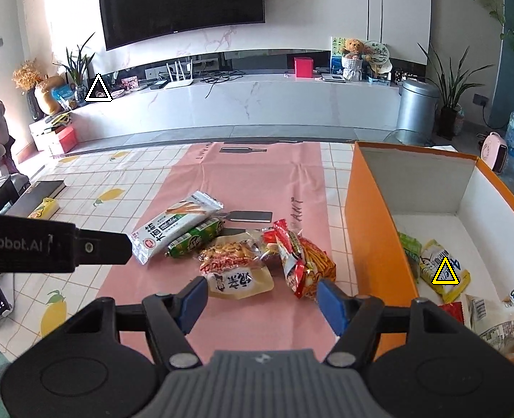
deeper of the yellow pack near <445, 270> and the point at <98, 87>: point at <98, 87>
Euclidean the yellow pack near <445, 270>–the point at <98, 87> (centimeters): 253.7
